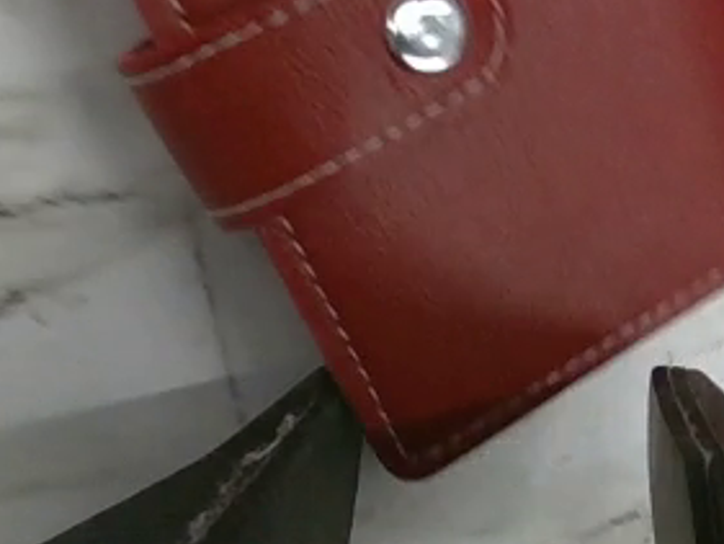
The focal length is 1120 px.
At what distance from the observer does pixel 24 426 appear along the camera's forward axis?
0.143 m

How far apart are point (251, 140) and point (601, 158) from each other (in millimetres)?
43

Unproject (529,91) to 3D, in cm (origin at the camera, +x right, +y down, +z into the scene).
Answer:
(2.0, -2.1, 13.1)

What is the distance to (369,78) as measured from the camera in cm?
12.4

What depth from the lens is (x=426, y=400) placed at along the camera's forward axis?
13.8 cm

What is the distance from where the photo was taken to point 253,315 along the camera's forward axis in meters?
0.150

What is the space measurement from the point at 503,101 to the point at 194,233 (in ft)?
0.139

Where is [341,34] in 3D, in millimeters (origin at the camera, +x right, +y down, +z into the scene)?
(-2, -25, 122)

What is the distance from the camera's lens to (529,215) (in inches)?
5.32

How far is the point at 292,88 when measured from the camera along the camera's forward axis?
122 millimetres

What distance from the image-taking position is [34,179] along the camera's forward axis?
137 millimetres

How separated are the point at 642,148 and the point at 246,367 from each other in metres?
0.059

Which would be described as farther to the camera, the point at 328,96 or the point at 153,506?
the point at 328,96

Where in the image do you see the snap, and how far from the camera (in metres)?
(423, 29), 0.124 metres

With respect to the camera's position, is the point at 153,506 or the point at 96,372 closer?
the point at 153,506

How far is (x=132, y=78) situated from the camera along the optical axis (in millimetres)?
122

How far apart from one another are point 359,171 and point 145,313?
0.117 feet

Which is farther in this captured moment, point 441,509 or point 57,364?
point 441,509
